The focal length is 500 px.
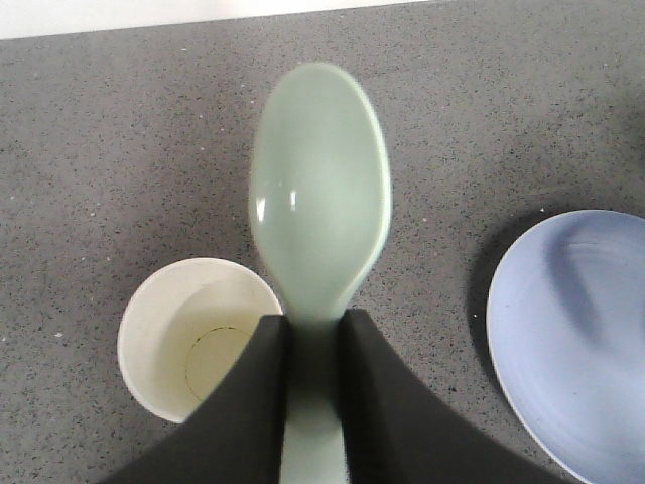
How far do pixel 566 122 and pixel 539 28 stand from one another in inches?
4.85

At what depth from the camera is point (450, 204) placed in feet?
1.48

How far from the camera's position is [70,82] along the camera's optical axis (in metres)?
0.48

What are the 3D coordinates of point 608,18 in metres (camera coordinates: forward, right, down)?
(0.568, 0.332, -0.229)

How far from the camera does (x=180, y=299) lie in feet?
1.03

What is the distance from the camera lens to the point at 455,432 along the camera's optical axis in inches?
2.77

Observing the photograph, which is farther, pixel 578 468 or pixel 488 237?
pixel 488 237

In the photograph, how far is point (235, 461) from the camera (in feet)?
0.21

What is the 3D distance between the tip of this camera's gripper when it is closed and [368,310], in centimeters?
29.1

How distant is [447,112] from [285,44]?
178mm

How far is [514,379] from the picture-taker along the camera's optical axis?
37.2 cm

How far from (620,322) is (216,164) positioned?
36.1 centimetres

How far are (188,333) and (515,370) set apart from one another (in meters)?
0.24

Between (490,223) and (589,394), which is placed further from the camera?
(490,223)

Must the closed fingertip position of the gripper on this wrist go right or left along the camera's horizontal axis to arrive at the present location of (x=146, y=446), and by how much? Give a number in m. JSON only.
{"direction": "left", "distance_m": 0.118}

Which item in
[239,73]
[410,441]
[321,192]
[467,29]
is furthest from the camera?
[467,29]

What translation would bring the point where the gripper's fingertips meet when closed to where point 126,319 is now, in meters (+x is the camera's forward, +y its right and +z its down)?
(0.144, -0.099, 0.022)

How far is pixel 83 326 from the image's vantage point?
388mm

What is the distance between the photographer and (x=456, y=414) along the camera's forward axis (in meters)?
0.08

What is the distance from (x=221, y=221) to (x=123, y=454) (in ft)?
0.62

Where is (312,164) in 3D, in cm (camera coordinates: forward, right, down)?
(12.0, 0.0, -1.4)

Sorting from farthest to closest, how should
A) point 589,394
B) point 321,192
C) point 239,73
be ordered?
point 239,73, point 589,394, point 321,192

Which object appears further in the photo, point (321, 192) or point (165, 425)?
point (165, 425)

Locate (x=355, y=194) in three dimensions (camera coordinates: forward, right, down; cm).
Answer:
(11.9, 1.0, -0.6)

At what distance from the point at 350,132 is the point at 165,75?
1.366 feet

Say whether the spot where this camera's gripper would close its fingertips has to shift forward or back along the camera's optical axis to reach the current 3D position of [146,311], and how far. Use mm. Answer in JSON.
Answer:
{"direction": "forward", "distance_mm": 162}

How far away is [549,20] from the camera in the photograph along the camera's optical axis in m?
0.56
